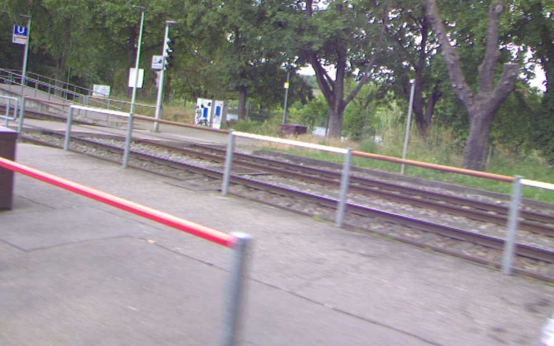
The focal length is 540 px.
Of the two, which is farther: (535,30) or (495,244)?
(535,30)

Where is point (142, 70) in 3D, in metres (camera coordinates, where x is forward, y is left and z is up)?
(31.75, 7.49, 5.61)

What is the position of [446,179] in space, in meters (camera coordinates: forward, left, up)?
(13.21, -4.27, -0.18)

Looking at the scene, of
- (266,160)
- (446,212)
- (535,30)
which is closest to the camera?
(446,212)

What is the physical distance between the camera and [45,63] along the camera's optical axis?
181ft

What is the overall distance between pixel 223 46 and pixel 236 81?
235 inches

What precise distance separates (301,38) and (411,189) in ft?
30.8

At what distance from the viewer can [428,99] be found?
1181 inches

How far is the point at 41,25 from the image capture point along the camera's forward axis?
38.1 metres

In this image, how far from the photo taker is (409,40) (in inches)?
1117

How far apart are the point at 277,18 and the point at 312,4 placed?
5.91ft

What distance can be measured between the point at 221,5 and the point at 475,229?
2028 cm

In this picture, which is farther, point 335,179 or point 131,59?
point 131,59

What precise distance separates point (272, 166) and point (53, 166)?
7.24m

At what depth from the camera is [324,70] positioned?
2191 centimetres

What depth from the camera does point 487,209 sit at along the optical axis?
11.2m

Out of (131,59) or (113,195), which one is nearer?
(113,195)

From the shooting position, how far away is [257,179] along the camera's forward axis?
39.5 feet

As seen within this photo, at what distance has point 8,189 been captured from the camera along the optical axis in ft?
19.9

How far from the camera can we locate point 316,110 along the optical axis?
57469mm

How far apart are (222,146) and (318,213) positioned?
31.3 feet

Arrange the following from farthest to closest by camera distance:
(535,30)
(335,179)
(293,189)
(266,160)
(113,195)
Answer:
1. (535,30)
2. (266,160)
3. (335,179)
4. (293,189)
5. (113,195)

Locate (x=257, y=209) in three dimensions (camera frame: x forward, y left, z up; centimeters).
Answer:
(715, 23, -45)
